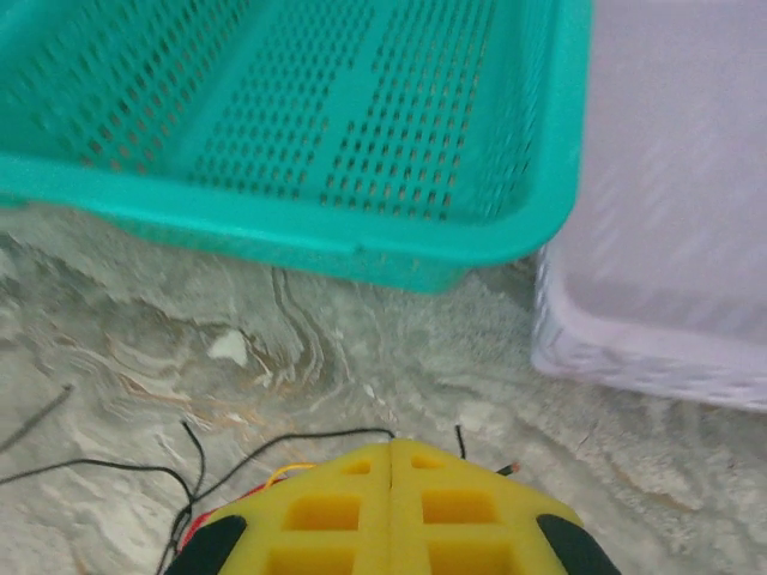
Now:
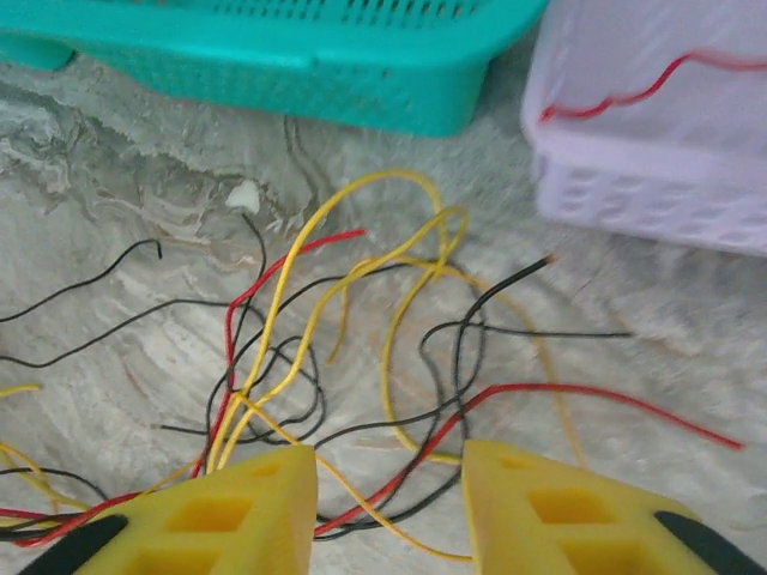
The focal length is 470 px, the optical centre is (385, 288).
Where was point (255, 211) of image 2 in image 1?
[242, 363]
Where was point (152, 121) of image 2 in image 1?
[126, 265]
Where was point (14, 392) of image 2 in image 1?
out of view
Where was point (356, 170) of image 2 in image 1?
[349, 323]
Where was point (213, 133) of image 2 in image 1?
[196, 280]
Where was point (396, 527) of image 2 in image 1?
out of view
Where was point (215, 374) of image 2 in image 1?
hidden
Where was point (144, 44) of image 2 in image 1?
[173, 220]
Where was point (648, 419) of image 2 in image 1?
out of view
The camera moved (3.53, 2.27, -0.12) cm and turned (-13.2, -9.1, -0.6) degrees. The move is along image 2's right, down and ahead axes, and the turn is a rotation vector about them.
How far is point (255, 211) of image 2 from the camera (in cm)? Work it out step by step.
In image 1: (242, 363)
Lens distortion: small
Corrected for the turn = (242, 363) rotated by (13.2, 9.1, 0.6) degrees = (321, 252)
Parallax in x = 321 - 255 = 66 px
Pixels from centre = 321 - 385 = -64 px
Depth = (focal length * move right - pixels from centre * move ahead) / parallax = (470 * 3.53 - (-64) * (-0.12)) / 66 = (1659.1 - 7.68) / 66 = 1651.42 / 66 = 25.0 cm
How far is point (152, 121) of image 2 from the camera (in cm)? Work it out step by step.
In image 1: (126, 265)
Lens distortion: small
Corrected for the turn = (126, 265) rotated by (13.2, 9.1, 0.6) degrees = (210, 156)
Parallax in x = 210 - 152 = 58 px
Pixels from centre = 210 - 385 = -175 px
Depth = (focal length * move right - pixels from centre * move ahead) / parallax = (470 * 3.53 - (-175) * (-0.12)) / 58 = (1659.1 - 21) / 58 = 1638.1 / 58 = 28.2 cm
